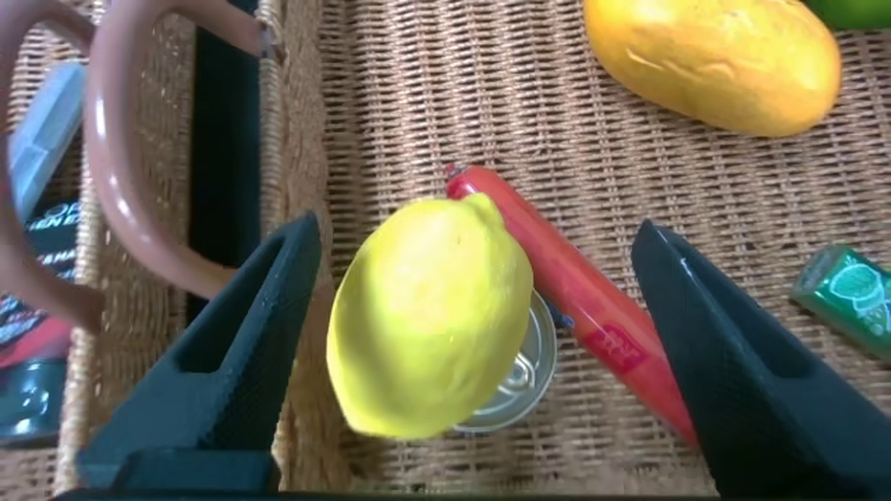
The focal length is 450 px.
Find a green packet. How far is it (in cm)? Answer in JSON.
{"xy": [849, 295], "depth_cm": 19.3}
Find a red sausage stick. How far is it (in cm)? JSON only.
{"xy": [592, 313], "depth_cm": 19.4}
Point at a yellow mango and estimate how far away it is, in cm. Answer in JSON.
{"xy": [717, 56], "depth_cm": 19.1}
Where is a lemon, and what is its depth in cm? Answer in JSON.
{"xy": [429, 317], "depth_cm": 11.4}
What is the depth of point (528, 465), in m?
0.206
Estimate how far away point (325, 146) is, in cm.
23.9
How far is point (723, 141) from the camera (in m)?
0.233
